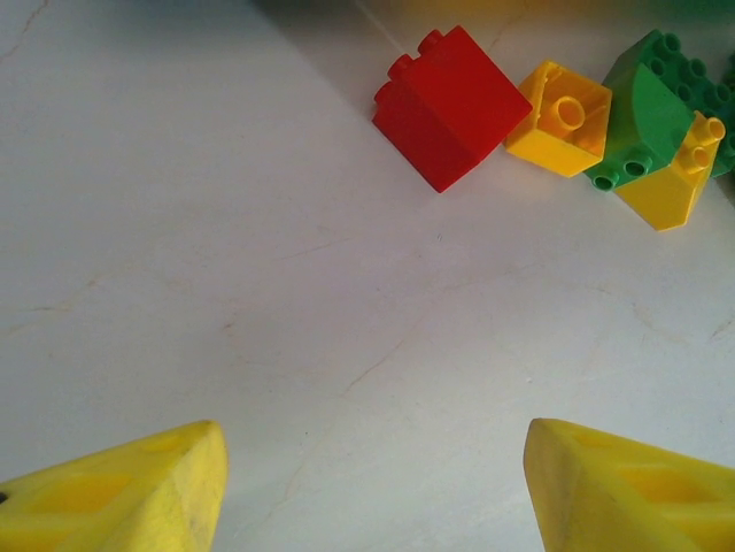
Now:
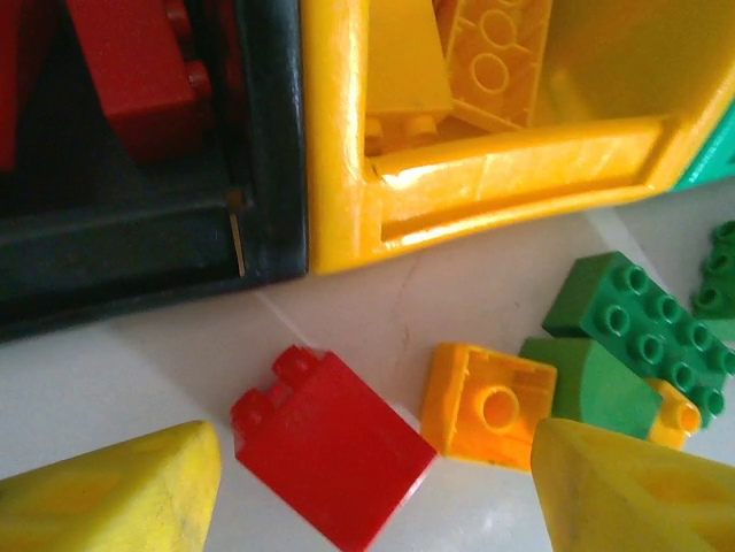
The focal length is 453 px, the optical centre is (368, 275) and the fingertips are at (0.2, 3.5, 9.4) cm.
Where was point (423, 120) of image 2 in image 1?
out of view
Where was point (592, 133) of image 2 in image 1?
out of view
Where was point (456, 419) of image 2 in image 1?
[539, 109]
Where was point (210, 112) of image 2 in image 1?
out of view
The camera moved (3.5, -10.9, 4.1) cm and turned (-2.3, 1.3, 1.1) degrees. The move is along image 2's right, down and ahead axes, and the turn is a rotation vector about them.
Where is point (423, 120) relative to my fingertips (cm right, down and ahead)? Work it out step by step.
Match in image 1: out of view, so can't triangulate
Depth: about 11.8 cm
Right of the camera = (x - centre x) * depth / focal length = (423 - 368) * 11.8 / 453 = 1.4 cm
Down from the camera = (y - centre y) * depth / focal length = (120 - 275) * 11.8 / 453 = -4.0 cm
Offset = (right, down, depth) - fingertips = (1.4, -4.0, 11.8) - (0.2, 3.5, 9.4) = (1.2, -7.5, 2.4) cm
Between the fingers? no
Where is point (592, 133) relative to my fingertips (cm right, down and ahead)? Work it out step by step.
Match in image 1: out of view, so can't triangulate
Depth: about 11.9 cm
Right of the camera = (x - centre x) * depth / focal length = (592 - 368) * 11.9 / 453 = 5.9 cm
Down from the camera = (y - centre y) * depth / focal length = (133 - 275) * 11.9 / 453 = -3.7 cm
Offset = (right, down, depth) - fingertips = (5.9, -3.7, 11.9) - (0.2, 3.5, 9.4) = (5.7, -7.2, 2.5) cm
Between the fingers? no
